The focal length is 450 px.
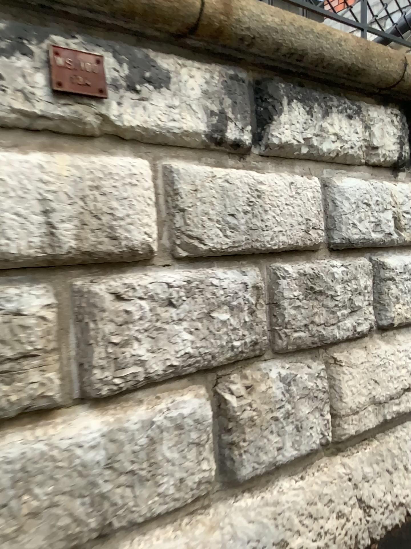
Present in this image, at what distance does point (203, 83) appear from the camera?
180cm

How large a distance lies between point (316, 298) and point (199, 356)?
0.69 meters

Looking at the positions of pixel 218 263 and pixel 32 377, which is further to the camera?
pixel 218 263

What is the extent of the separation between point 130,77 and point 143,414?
1.19 meters

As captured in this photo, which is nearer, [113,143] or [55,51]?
[55,51]

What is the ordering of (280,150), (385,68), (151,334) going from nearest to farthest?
1. (151,334)
2. (280,150)
3. (385,68)

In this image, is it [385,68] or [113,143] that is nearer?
[113,143]

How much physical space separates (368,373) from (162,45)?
5.86 feet

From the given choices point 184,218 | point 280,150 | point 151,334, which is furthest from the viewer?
point 280,150

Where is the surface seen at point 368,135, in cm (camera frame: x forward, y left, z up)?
(240, -87, 71)

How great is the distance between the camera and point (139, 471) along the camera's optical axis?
1.53 metres

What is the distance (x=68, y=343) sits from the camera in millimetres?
1477

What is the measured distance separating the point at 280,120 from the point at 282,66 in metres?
0.26

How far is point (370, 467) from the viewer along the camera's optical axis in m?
2.20

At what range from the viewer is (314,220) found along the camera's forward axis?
83.9 inches

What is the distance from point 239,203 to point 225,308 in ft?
1.43

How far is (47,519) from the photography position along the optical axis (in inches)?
53.9

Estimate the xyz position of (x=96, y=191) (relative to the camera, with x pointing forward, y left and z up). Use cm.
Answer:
(151, 36, 26)

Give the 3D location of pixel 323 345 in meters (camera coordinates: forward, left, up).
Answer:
(2.18, -0.57, -0.37)

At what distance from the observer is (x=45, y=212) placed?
55.6 inches

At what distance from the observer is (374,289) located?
2.38 meters

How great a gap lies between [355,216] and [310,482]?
128cm

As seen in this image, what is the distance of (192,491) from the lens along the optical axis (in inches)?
66.5
